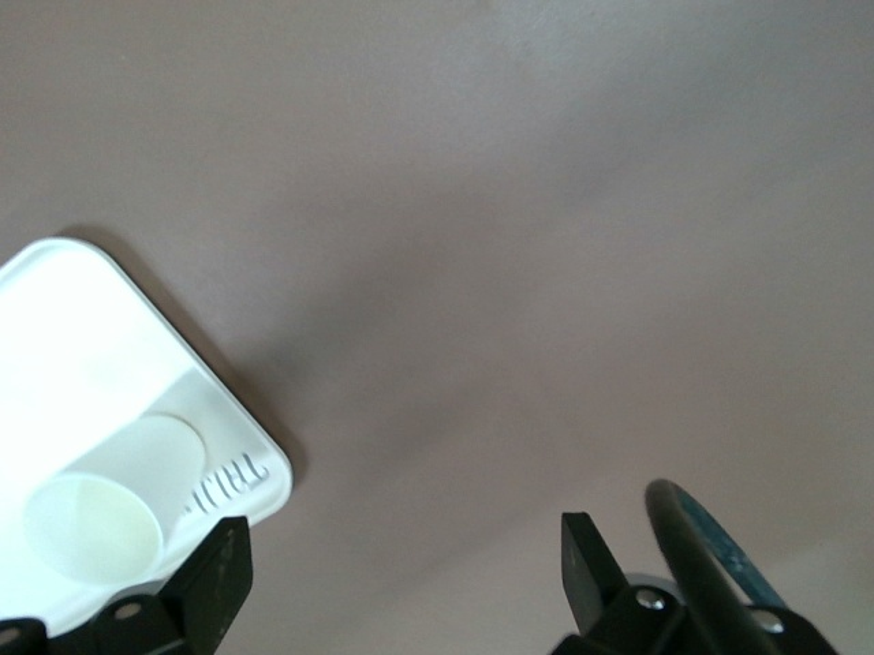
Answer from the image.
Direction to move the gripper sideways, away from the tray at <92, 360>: right.
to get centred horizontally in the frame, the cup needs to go right.
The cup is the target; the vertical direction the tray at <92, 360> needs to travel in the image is down.
